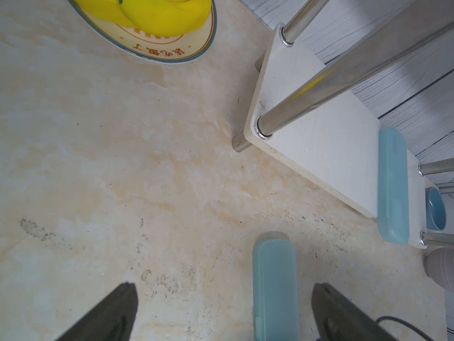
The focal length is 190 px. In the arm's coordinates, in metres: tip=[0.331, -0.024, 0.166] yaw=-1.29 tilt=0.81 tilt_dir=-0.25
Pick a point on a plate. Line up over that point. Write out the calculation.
Plate: pixel (169, 50)
Where the gripper would land: (158, 251)
Gap right in the image ≈ -0.003 m
Gap up in the image ≈ 0.246 m
Image right, in the arm's axes = (cos(yaw), sin(yaw)) = (cos(-1.29), sin(-1.29)) = (0.277, -0.961)
Image up, in the arm's axes = (-sin(yaw), cos(yaw)) = (0.961, 0.277)
Move = gap right × image right + gap up × image up = -0.003 × (0.277, -0.961) + 0.246 × (0.961, 0.277) = (0.236, 0.071) m
Goal = tip + move = (0.331, -0.024) + (0.236, 0.071) = (0.567, 0.047) m
Length of the move = √(0.236² + 0.071²) = 0.246 m
Lined up to begin with (within 0.02 m)? 0.246 ≥ 0.02, so no
